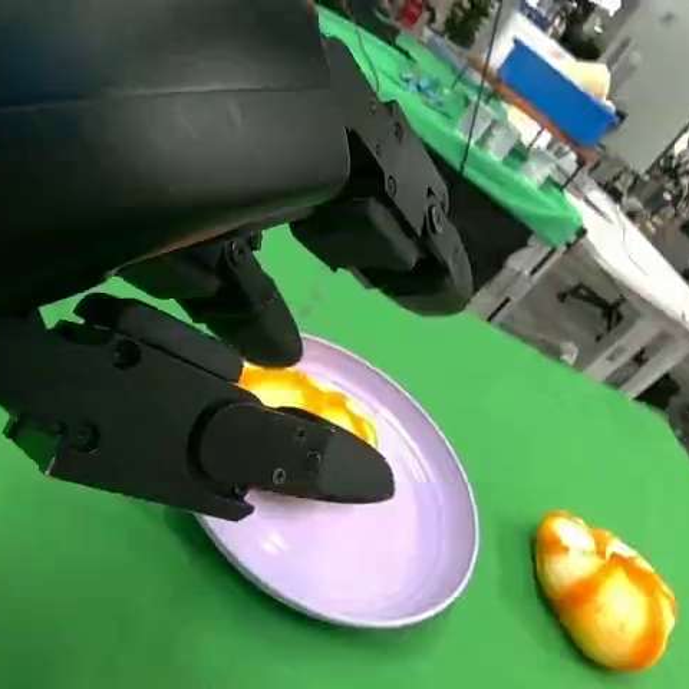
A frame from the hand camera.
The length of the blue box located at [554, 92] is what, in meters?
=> 0.234 meters.
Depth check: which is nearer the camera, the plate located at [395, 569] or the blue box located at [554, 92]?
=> The plate.
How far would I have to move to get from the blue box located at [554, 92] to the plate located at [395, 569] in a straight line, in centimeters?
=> 99.4 centimeters.
